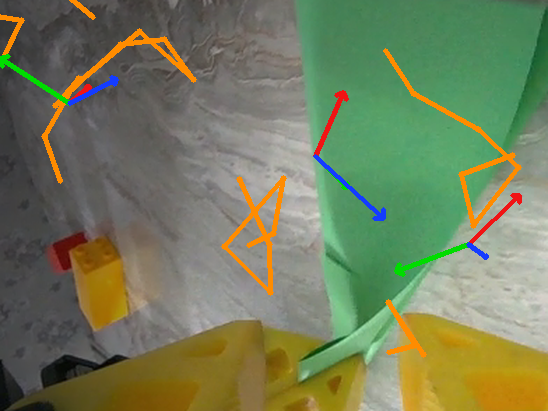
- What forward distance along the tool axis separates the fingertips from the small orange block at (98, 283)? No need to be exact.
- 11 in
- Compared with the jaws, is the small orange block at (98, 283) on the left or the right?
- left
